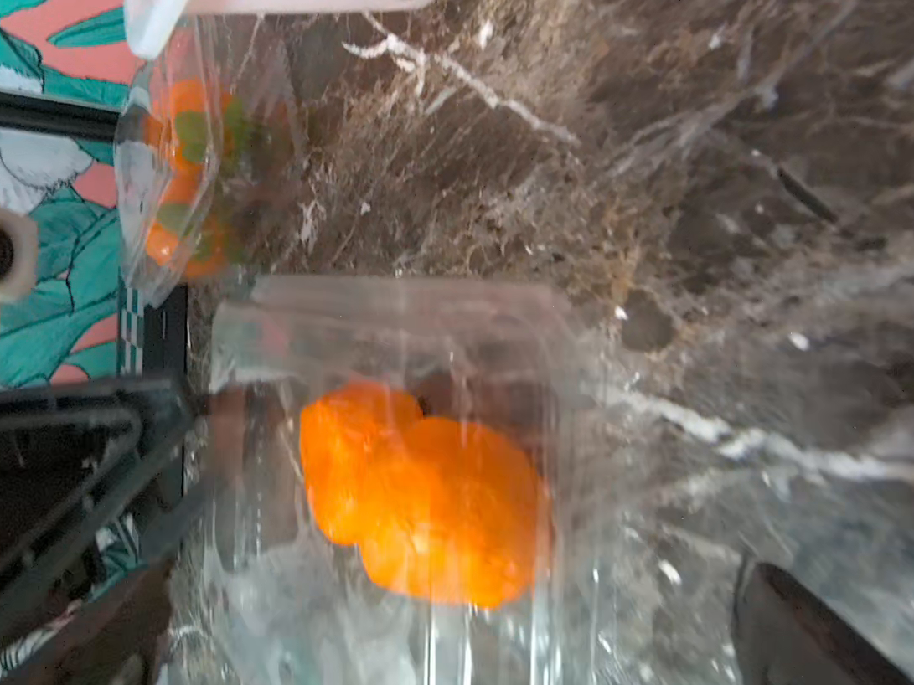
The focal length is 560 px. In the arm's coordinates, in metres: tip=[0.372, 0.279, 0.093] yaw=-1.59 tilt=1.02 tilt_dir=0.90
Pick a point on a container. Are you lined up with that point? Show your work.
Container: pixel (331, 657)
Where the gripper would land, going straight down: (701, 501)
Error right in the image ≈ -0.203 m
Error up in the image ≈ -0.123 m
Image right, in the arm's axes = (cos(yaw), sin(yaw)) = (cos(-1.59), sin(-1.59)) = (-0.019, -1.000)
Image up, in the arm's axes = (-sin(yaw), cos(yaw)) = (1.000, -0.019)
Move = error right × image right + error up × image up = -0.203 × (-0.019, -1.000) + (-0.123) × (1.000, -0.019) = (-0.119, 0.205) m
New position = tip + move = (0.372, 0.279) + (-0.119, 0.205) = (0.253, 0.484) m
Distance to move = √((-0.119)² + 0.205²) = 0.237 m
Lined up (within 0.02 m)? 0.237 ≥ 0.02, so no
